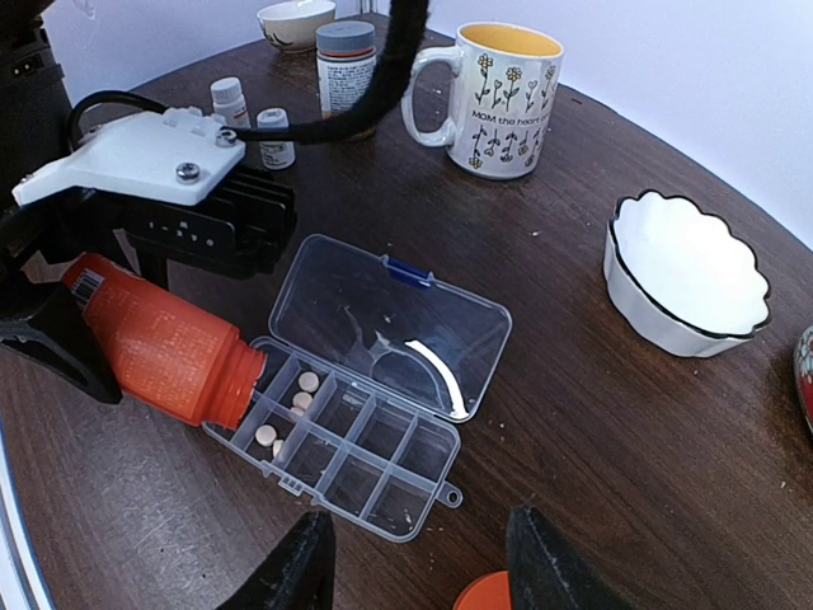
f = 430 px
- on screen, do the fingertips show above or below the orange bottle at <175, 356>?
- below
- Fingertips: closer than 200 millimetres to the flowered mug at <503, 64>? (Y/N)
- N
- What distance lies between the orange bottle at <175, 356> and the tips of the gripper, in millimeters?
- roughly 128 millimetres
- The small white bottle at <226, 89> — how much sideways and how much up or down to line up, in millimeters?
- left by 183 millimetres / up by 133 millimetres
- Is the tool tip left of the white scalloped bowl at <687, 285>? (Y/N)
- Y
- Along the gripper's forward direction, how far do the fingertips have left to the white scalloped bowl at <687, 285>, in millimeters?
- roughly 209 millimetres
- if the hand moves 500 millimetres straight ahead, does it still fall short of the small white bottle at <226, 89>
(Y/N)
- N
